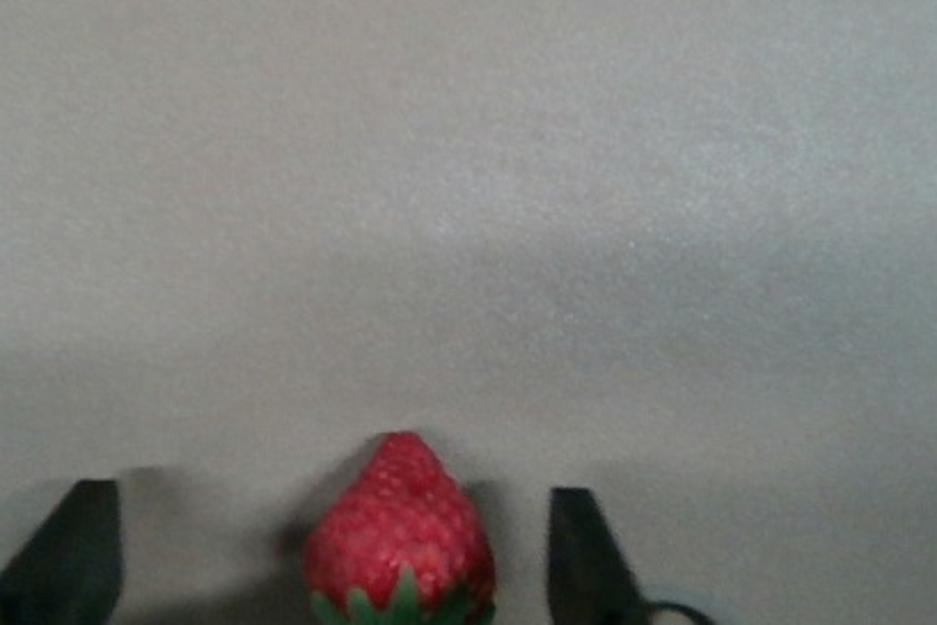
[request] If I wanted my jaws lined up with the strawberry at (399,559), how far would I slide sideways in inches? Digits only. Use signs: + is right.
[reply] 0.5
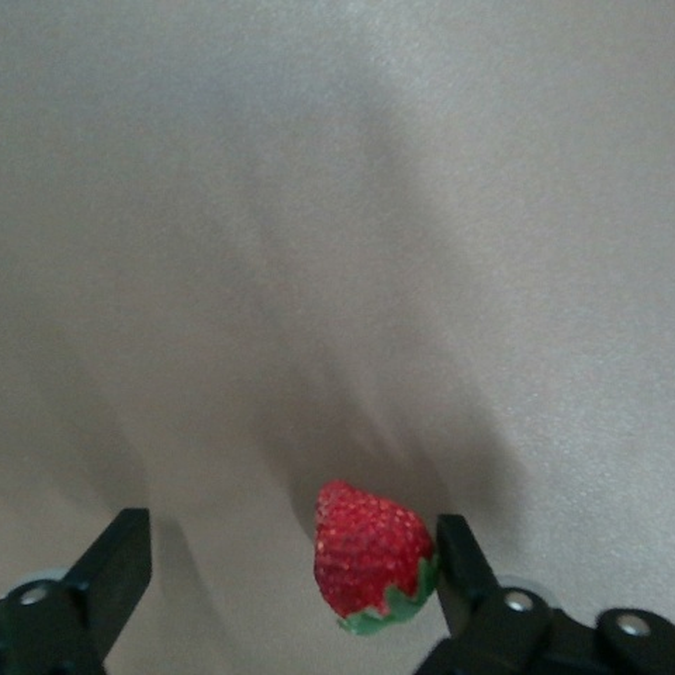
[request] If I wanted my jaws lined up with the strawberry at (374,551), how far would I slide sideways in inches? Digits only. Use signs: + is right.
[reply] 0.8
